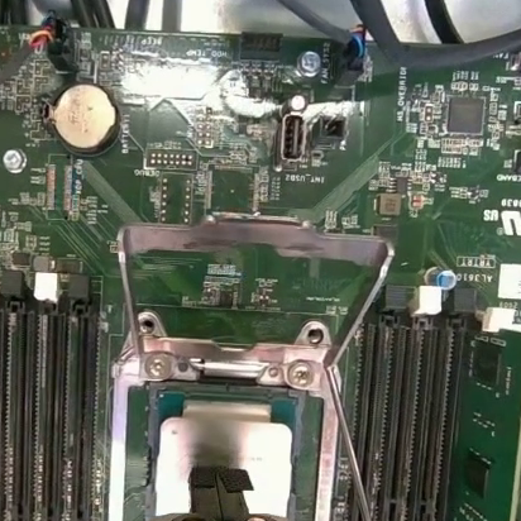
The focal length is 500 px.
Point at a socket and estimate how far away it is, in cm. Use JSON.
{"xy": [132, 495], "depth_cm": 17.1}
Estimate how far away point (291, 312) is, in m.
0.17
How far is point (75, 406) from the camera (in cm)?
16.9
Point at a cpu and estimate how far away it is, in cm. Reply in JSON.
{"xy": [220, 440], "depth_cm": 16.3}
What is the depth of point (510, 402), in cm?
13.9
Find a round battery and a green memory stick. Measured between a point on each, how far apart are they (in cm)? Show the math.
Round battery: pixel (85, 118), depth ≈ 15.9 cm
Green memory stick: pixel (486, 449), depth ≈ 14.9 cm
Gap in the image plane ≈ 15.9 cm
Depth gap = 15.9 - 14.9 = 1.0 cm
Distance = sqrt(gap in the image plane^2 + depth gap^2) = sqrt(15.9^2 + 1.0^2) = 15.9 cm
